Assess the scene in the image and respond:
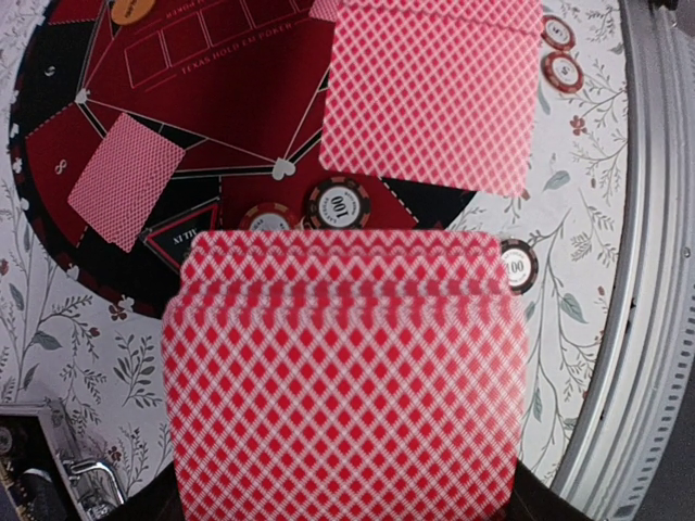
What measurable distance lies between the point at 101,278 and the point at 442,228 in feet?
0.842

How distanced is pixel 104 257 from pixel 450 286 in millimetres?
271

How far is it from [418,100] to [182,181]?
20.3cm

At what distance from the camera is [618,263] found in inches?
9.81

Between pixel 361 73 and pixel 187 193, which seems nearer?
pixel 361 73

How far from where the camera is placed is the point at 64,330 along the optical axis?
0.803 feet

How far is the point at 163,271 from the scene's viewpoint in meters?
0.244

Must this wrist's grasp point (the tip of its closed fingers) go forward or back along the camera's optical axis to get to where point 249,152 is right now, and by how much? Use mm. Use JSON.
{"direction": "forward", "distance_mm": 153}

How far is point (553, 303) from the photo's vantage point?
9.76 inches

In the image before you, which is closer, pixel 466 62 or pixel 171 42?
pixel 466 62

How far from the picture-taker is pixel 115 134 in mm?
246

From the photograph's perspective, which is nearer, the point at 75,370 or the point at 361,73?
the point at 361,73

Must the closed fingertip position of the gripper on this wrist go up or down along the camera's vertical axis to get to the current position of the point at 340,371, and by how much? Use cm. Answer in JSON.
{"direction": "up", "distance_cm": 3.4}

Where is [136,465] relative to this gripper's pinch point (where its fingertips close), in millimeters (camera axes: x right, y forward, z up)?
(-175, 149, -124)

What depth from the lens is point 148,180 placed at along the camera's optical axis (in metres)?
0.245

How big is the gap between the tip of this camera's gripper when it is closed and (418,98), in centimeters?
9.8

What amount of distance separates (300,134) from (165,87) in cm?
12.0

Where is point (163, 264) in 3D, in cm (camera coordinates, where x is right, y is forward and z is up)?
(-13.0, 24.4, -0.6)

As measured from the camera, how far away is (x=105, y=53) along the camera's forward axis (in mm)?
249

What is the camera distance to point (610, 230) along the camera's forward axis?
250 mm

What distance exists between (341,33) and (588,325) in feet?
0.903

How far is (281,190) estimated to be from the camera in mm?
246

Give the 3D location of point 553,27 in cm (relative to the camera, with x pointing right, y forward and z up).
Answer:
(18.8, 25.3, 20.5)

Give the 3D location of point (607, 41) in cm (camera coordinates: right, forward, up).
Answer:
(25.5, 25.5, 20.8)

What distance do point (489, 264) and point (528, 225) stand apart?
0.213 meters
